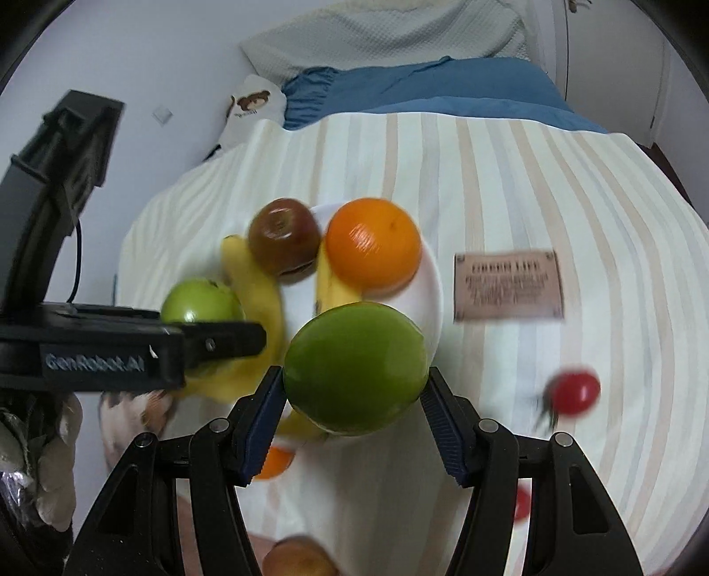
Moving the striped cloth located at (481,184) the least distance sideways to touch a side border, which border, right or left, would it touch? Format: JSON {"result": "right"}
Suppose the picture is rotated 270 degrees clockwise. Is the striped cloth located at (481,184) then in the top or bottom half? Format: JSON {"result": "top"}
